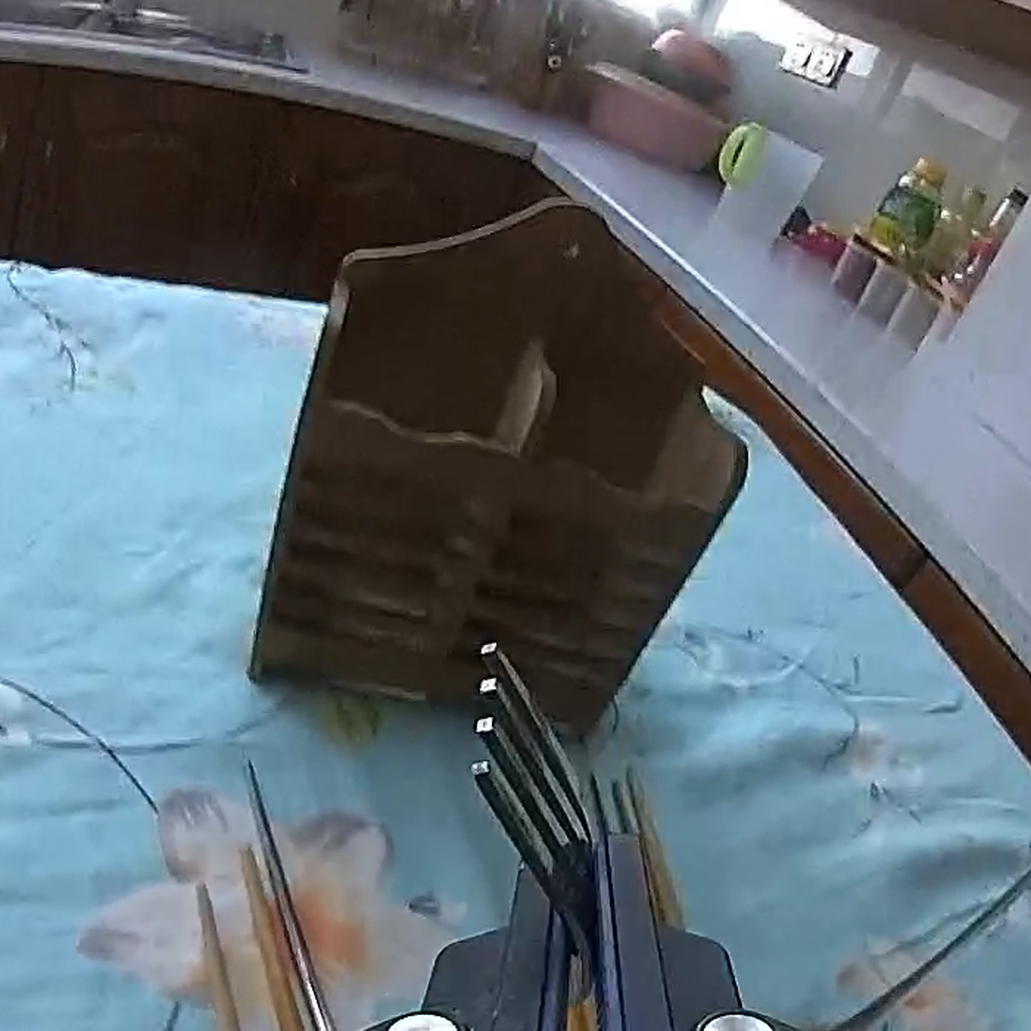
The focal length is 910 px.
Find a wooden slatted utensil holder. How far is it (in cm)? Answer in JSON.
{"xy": [511, 464], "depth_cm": 28.2}
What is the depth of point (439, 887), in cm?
28.8
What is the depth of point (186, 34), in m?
1.139
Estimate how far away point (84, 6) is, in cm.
110.5
